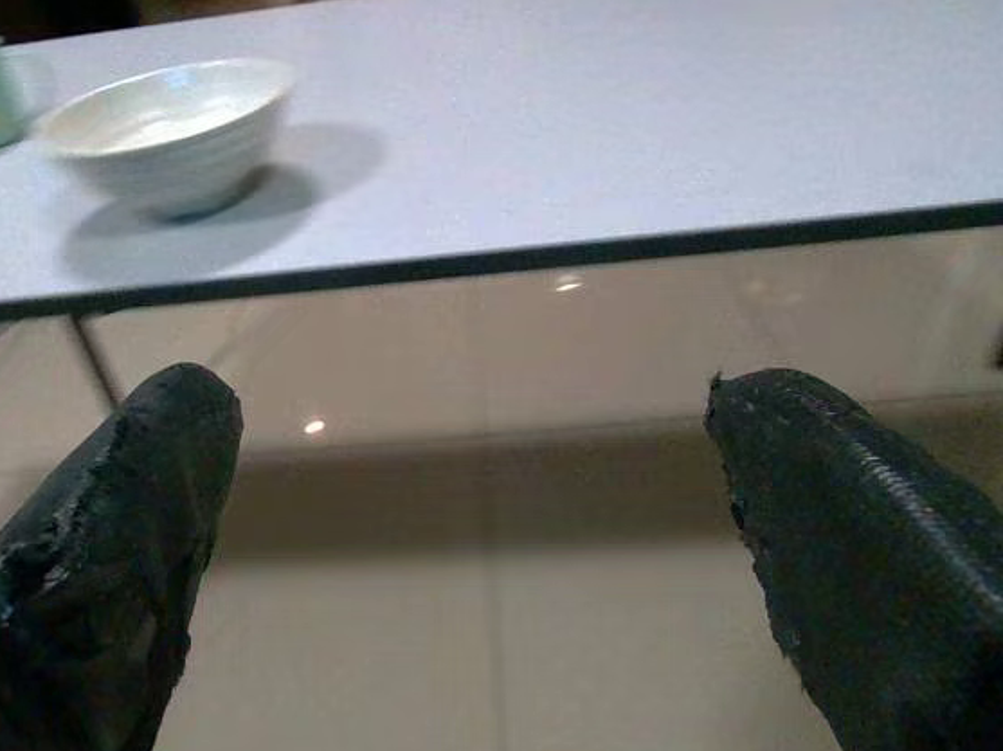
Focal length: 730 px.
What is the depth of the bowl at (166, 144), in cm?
41.0
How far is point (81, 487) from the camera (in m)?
0.07
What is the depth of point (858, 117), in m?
0.42
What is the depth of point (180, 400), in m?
0.08
